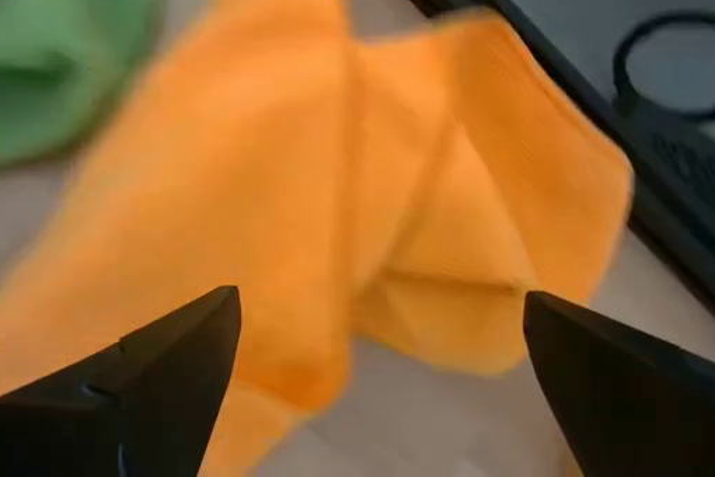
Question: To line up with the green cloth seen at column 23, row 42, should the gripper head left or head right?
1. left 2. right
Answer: 1.

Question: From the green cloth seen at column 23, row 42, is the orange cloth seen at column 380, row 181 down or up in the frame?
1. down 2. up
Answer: 1.

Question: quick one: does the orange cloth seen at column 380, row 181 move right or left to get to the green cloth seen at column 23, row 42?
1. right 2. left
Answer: 2.

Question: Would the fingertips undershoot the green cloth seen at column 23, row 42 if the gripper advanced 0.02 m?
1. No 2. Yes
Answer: 2.

